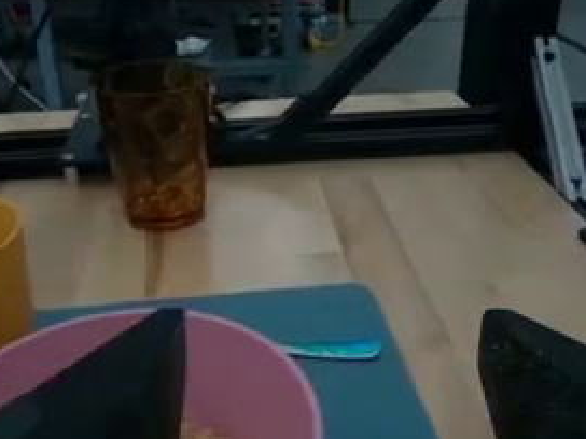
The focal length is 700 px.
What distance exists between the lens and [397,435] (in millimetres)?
352

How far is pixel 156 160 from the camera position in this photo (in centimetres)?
52.5

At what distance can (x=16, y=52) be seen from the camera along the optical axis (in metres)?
3.288

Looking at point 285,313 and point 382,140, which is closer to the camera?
point 285,313

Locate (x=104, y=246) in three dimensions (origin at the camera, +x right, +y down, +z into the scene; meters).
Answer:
(-0.144, 0.021, 0.531)

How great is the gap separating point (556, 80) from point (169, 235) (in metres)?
0.371

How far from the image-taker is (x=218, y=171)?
0.655 meters

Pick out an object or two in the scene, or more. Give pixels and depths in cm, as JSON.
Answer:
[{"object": "tumbler", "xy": [151, 140], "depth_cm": 51.6}]

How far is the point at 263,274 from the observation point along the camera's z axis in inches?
19.33

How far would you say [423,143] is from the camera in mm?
679

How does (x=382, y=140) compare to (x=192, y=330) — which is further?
(x=382, y=140)

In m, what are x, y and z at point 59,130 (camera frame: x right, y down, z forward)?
(-0.237, -0.090, 0.702)

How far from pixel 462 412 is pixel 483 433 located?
0.018m

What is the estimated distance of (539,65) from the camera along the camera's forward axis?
632 mm

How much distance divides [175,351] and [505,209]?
1.695 ft

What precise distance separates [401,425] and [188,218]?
26.4 cm

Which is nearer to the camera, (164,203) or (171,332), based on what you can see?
(171,332)

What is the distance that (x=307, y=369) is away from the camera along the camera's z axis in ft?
1.307
